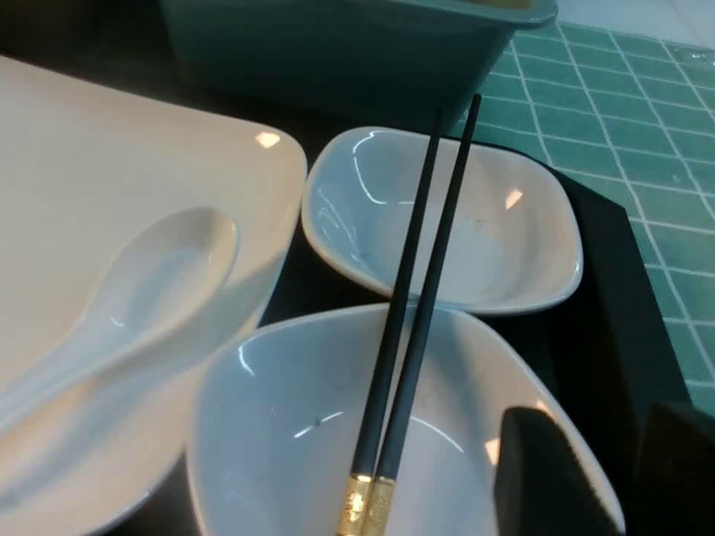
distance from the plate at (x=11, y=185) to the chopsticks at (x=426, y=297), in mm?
My estimate is 203 mm.
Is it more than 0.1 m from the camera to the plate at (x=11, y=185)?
Yes.
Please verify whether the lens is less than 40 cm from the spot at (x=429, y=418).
Yes.
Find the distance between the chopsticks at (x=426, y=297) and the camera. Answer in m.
About 0.266 m.
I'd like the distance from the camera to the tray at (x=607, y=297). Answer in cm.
That's 28.6 cm.
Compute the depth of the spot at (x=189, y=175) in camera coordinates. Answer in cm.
Somewhere near 34.8 cm.
